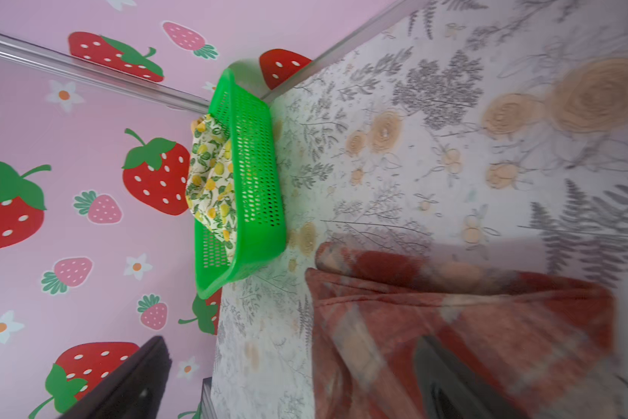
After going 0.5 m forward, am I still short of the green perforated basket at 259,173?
no
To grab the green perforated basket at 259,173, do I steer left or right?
left
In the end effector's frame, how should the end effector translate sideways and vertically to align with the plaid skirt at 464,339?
0.103 m to the right, 0.046 m down
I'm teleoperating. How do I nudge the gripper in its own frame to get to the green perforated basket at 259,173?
0.048 m to the left, 0.058 m down, 0.340 m forward
